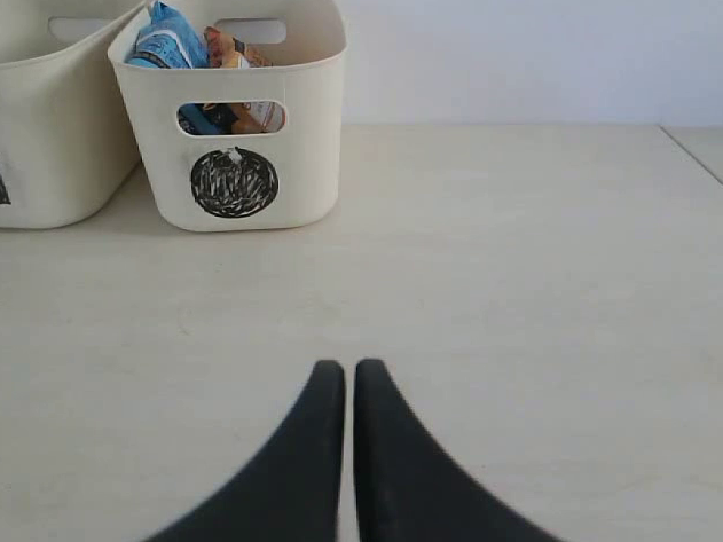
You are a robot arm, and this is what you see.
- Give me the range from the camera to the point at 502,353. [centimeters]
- roughly 37.1 centimeters
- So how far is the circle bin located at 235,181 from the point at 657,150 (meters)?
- roughly 0.454 meters
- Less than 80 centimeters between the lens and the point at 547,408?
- yes
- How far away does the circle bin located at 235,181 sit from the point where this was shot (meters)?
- roughly 0.443 meters
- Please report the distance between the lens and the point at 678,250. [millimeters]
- roughly 464 millimeters
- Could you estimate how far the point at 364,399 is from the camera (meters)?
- roughly 0.099 meters
